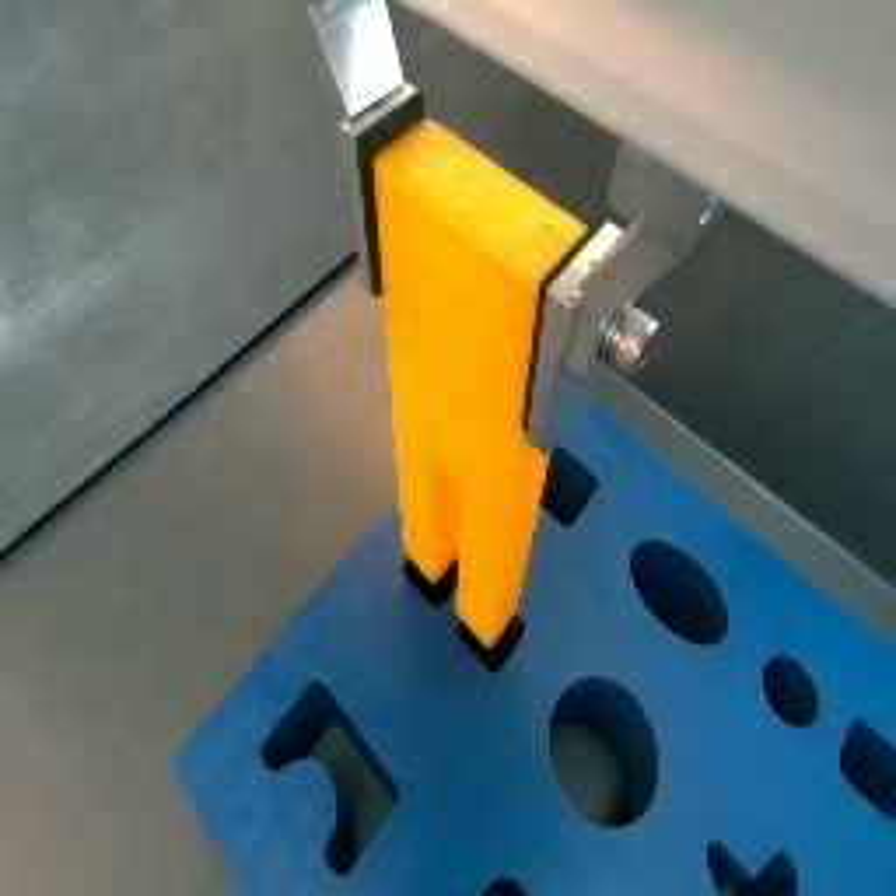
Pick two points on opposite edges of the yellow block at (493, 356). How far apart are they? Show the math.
Real size ≈ 14.7 cm
Endpoints: (481, 155), (510, 627)
Size in the image = √((510 - 481)² + (627 - 155)²) = 473 px
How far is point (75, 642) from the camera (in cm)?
28.1
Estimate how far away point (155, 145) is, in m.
0.349
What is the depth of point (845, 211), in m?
0.062
